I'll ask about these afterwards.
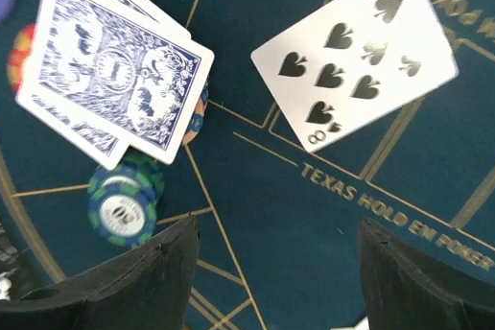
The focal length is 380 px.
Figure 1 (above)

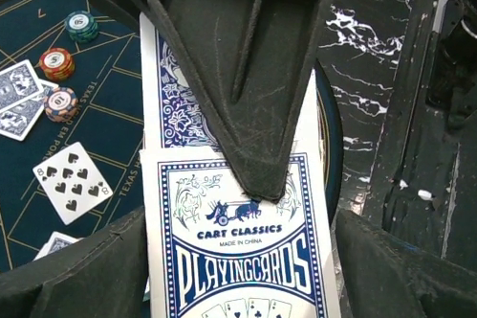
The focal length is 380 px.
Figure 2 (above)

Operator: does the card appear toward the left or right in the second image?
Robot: left
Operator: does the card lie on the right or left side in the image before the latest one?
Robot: left
